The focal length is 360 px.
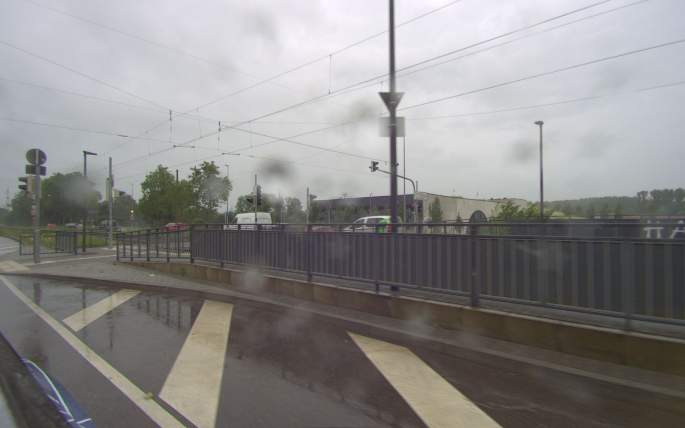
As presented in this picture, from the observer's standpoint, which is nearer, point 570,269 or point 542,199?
point 570,269

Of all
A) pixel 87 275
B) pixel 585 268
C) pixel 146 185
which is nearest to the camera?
pixel 585 268

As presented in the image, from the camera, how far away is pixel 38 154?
1306cm

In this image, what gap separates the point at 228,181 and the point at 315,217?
621 inches

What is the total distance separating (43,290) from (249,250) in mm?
5011

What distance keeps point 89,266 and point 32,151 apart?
523cm

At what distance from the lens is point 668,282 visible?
307 cm

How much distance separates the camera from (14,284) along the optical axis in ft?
28.9

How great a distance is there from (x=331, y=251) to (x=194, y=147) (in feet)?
60.0

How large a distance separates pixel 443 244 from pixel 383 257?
31.8ft

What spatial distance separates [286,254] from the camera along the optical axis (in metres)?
6.45

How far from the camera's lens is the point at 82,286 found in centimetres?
858

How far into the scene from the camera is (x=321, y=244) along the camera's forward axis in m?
5.89

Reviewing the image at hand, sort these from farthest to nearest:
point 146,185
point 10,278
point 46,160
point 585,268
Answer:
point 146,185
point 46,160
point 10,278
point 585,268

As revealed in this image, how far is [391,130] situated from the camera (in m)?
5.20

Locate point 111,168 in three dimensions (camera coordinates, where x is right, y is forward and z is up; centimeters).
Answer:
(-1158, 1823, 222)

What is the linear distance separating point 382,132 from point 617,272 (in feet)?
10.6

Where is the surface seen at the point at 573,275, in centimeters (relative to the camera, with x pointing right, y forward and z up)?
(230, 346, -59)

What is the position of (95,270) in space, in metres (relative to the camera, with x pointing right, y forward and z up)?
(-6.96, 10.27, -1.61)

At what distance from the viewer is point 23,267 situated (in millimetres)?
11752

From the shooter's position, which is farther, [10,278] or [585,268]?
[10,278]

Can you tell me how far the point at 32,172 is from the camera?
1284 cm

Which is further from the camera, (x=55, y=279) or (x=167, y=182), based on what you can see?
(x=167, y=182)
